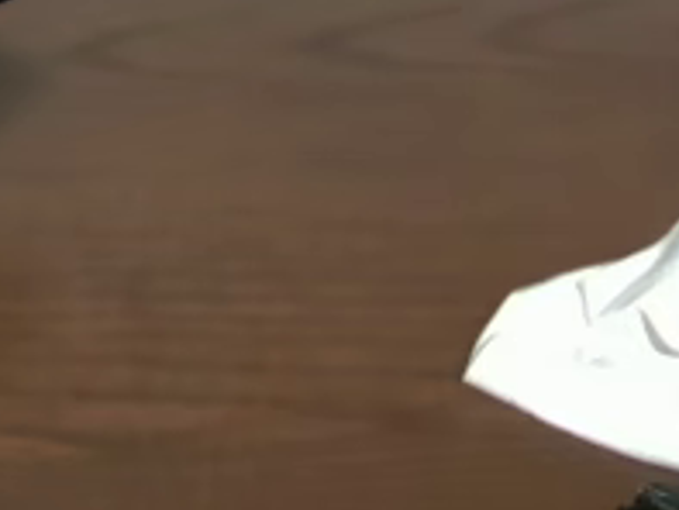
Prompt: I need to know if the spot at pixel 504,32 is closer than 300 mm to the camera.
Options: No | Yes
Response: No

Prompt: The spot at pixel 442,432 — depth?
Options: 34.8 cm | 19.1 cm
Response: 34.8 cm

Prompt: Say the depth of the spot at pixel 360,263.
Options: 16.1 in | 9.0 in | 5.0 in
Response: 16.1 in

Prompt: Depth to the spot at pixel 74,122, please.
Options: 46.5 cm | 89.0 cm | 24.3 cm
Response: 46.5 cm

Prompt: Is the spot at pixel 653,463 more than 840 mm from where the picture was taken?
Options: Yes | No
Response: No

